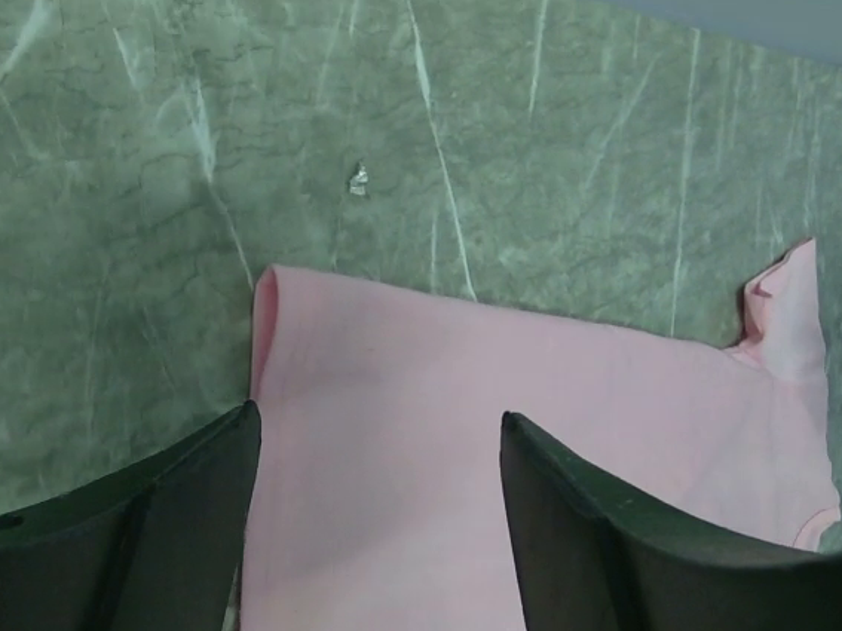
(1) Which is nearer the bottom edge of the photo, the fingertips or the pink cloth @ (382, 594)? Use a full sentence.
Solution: The pink cloth @ (382, 594) is nearer the bottom of the photo than the fingertips.
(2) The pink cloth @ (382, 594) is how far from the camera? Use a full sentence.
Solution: The camera sees the pink cloth at a depth of 24.1 centimetres.
